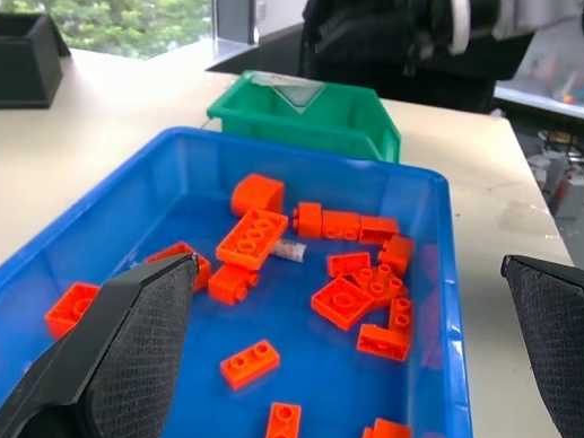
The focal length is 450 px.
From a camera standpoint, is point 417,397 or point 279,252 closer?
point 417,397

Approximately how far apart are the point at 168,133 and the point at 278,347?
0.651ft

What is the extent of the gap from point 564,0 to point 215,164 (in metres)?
0.289

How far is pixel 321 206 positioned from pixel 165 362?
299 mm

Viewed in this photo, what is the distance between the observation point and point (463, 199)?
449 millimetres

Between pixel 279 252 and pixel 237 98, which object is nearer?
pixel 279 252

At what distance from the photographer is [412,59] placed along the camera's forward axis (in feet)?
1.182

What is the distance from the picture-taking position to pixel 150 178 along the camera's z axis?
1.116 feet

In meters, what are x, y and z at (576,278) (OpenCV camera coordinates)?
(0.051, 0.011, 0.076)

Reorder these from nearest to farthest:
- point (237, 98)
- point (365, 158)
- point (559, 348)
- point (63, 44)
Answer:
point (559, 348), point (365, 158), point (237, 98), point (63, 44)

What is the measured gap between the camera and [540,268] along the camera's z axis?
8.7 centimetres

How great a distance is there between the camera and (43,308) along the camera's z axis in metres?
0.240

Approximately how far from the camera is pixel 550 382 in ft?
0.255

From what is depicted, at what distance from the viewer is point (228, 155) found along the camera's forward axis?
37.1 cm

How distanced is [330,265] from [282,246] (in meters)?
0.038

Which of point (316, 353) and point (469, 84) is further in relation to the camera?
point (469, 84)

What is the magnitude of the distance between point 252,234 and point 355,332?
3.88 inches

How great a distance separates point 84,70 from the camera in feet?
2.164

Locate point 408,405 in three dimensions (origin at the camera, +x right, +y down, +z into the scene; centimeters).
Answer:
(6.2, 10.0, 23.0)

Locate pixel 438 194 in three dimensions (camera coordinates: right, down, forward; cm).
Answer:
(10.7, -1.7, 32.1)

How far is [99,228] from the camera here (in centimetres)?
28.4

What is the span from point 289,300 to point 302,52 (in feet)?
2.271

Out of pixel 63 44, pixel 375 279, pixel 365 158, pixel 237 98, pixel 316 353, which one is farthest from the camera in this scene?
pixel 63 44
